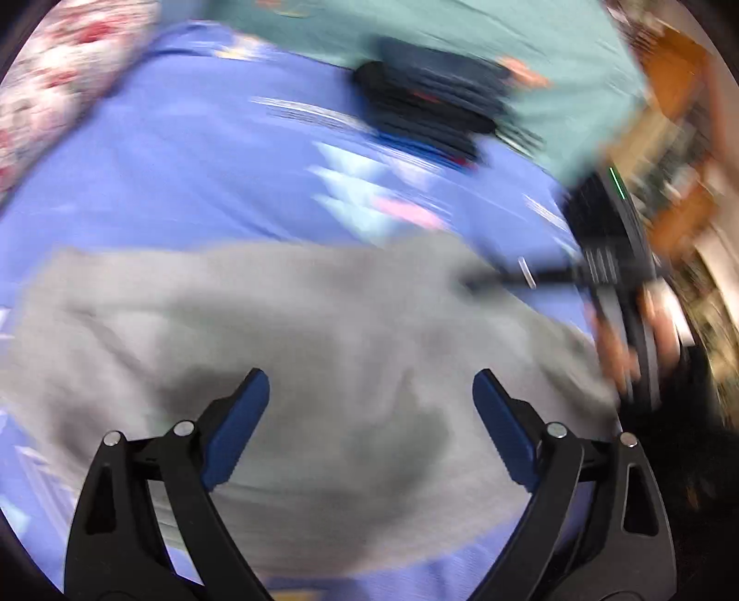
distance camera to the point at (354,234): 27.6 centimetres
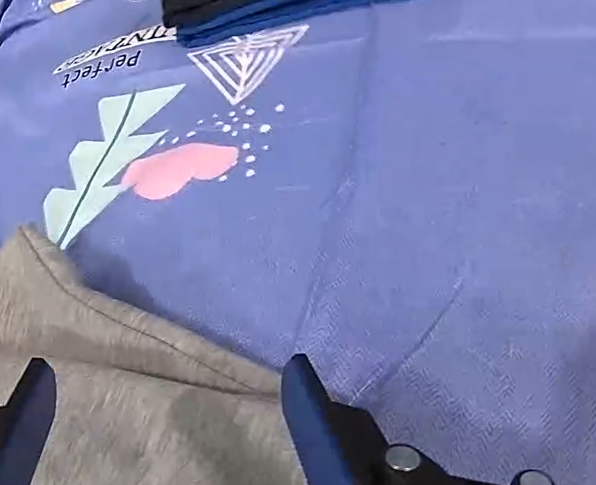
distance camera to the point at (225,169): 29.1 centimetres
